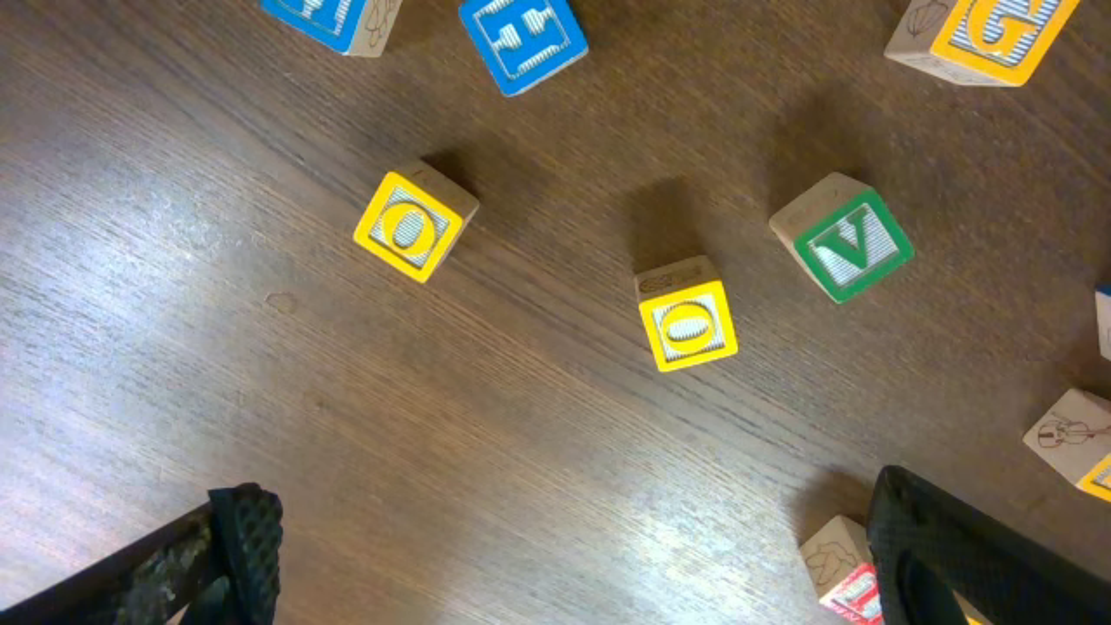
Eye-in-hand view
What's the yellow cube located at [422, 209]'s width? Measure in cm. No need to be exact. 3 cm
